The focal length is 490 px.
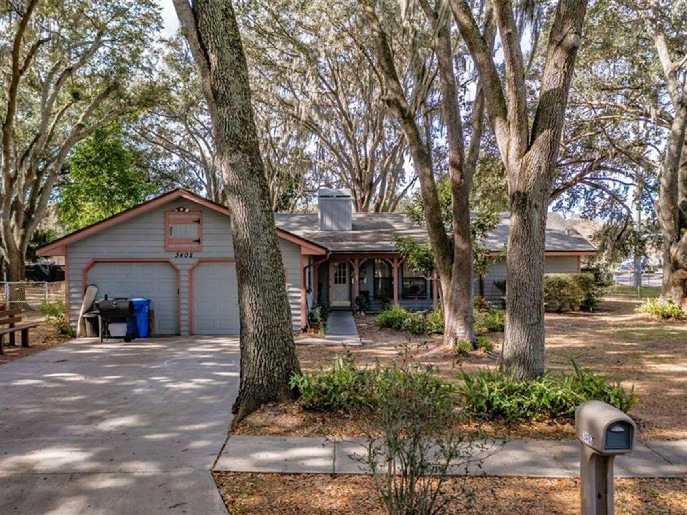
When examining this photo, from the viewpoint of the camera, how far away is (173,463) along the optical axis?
4315 mm

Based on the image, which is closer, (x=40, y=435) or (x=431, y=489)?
(x=431, y=489)

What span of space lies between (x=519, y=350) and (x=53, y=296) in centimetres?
2159

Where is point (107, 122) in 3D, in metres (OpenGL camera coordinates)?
(-9.85, 5.62, -20.13)

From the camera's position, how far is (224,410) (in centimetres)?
598

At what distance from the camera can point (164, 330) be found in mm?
12891

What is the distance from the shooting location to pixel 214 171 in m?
27.2

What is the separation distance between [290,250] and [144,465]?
356 inches

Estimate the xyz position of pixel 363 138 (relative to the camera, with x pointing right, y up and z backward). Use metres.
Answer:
(0.95, 5.78, -23.66)

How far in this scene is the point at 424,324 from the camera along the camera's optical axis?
12.9 m

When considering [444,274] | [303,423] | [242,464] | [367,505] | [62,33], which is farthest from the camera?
[62,33]

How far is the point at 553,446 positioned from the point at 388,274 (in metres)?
14.2

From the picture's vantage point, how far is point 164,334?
42.3ft

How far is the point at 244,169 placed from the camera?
5.51 metres

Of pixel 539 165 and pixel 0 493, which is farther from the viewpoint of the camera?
pixel 539 165

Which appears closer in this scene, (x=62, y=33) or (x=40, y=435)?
(x=40, y=435)

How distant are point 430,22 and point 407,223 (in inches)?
445

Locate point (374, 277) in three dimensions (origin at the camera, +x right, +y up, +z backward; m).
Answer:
(1.22, -0.77, -18.99)

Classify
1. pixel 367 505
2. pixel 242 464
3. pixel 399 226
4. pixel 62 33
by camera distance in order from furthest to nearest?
pixel 399 226 → pixel 62 33 → pixel 242 464 → pixel 367 505

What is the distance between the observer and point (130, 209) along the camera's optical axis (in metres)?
12.5

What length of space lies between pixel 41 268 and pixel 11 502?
1178 inches

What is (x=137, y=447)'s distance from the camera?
471cm

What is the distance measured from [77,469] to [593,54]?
1876 cm
